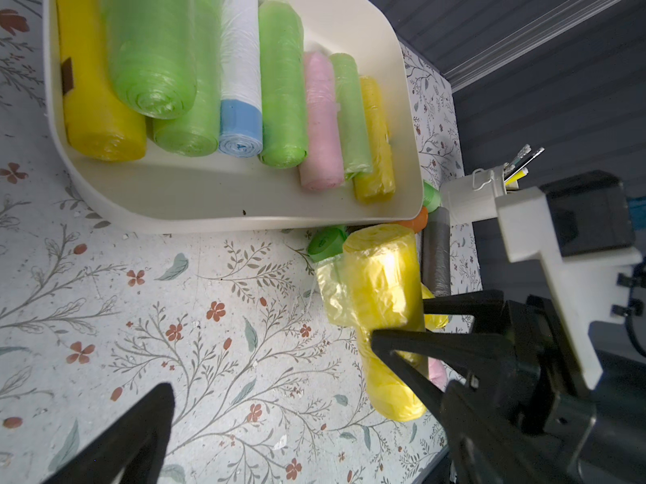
### You're trying to reach the pink roll at (321,170). Move left or right?
Right!

### Robot, how far forward along the approach axis is the pink roll at (321,170) from your fingertips? Round it.
23 cm along the approach axis.

### sideways offset the light green roll at (280,29) vs gripper
Round it.
Probably 2 cm to the left.

### TCP to the storage box at (165,194), side/vertical/depth components? Round it.
12 cm to the left, 2 cm up and 15 cm forward, gripper frame.

### How far does the arm still need to advance before the fingertips are even with the light green roll at (280,29)? Round it.
Around 25 cm to go.

### Give the up/down error between the gripper's forward axis and the pink roll at (321,170), measured in the wrist camera view. Round it.
Estimate: 2 cm up.

